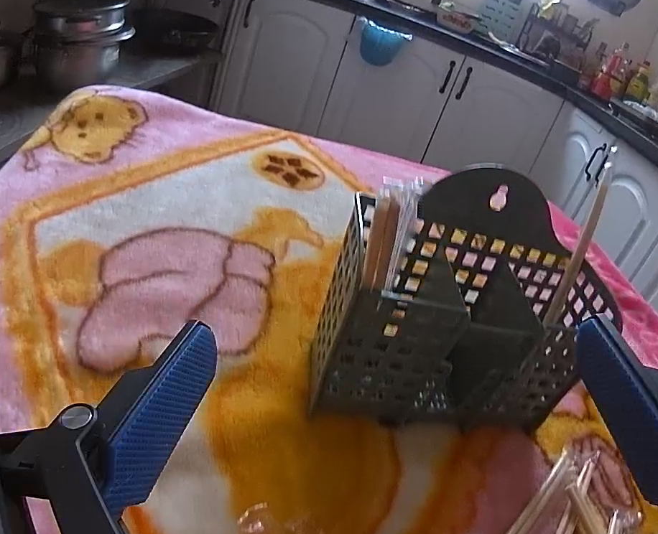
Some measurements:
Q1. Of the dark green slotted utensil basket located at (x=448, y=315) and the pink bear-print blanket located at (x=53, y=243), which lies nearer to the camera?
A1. I'd say the dark green slotted utensil basket.

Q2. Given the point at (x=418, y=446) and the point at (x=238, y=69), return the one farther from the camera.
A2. The point at (x=238, y=69) is deeper.

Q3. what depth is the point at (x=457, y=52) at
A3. I'd estimate 133.9 centimetres.

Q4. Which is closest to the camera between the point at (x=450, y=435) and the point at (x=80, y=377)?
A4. The point at (x=80, y=377) is closer.

